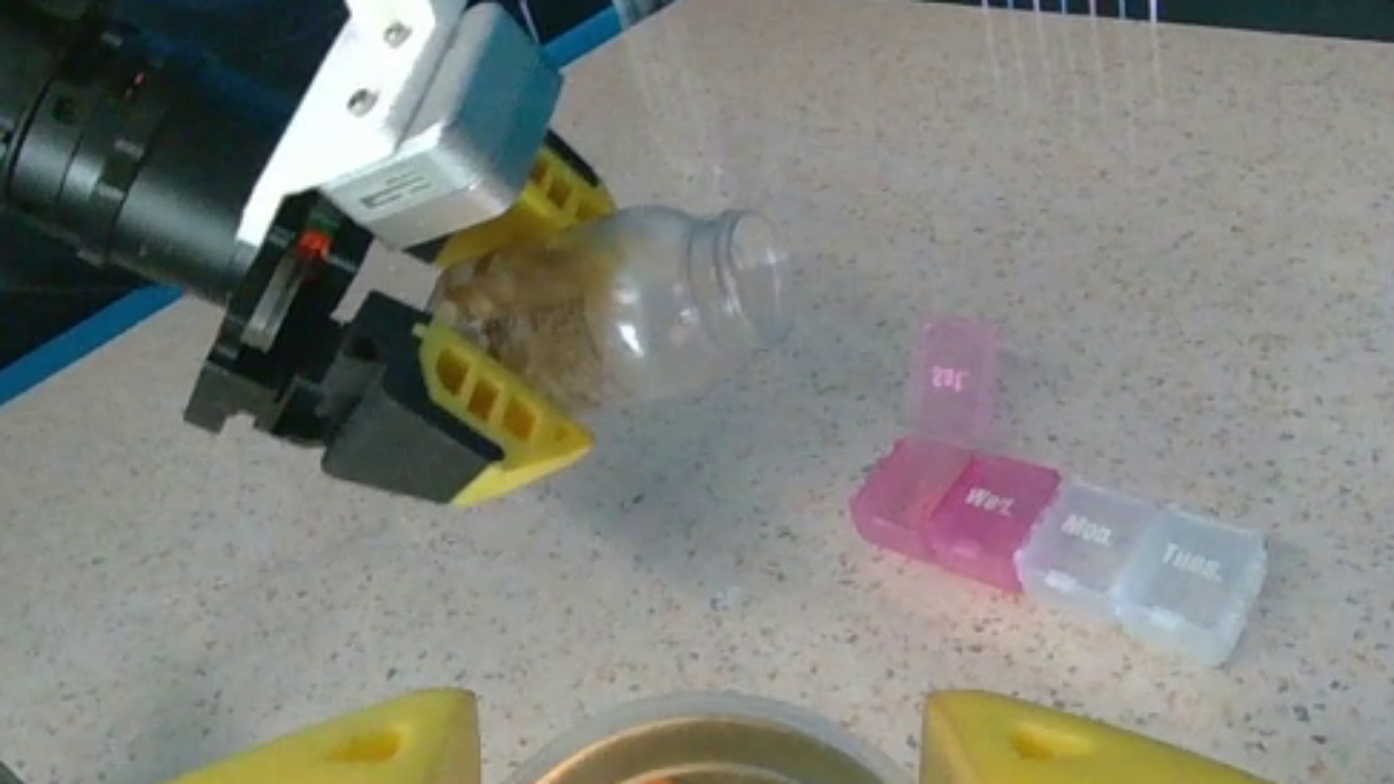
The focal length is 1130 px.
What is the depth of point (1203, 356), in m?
0.392
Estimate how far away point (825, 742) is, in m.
0.078
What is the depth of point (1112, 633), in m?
0.315
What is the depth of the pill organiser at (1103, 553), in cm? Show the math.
Real span ≈ 11.3 cm
Edges: (911, 427), (1263, 566)
Span in the image = √((1263 - 911)² + (566 - 427)²) = 378 px
Distance = focal length · real span / span in the image = 1130 · 11.3 / 378 = 33.8 cm
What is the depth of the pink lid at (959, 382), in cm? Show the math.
Real span ≈ 2.8 cm
Edges: (910, 379), (993, 385)
Span in the image = √((993 - 910)² + (385 - 379)²) = 83 px
Distance = focal length · real span / span in the image = 1130 · 2.8 / 83 = 38.1 cm
